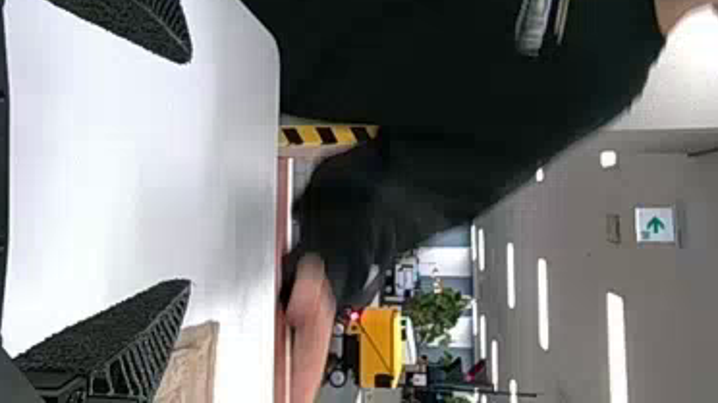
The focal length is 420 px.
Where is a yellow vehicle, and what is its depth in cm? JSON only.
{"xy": [371, 330], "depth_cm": 430.3}
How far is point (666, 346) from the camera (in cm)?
293.8
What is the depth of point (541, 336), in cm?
624.7
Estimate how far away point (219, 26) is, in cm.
46.4
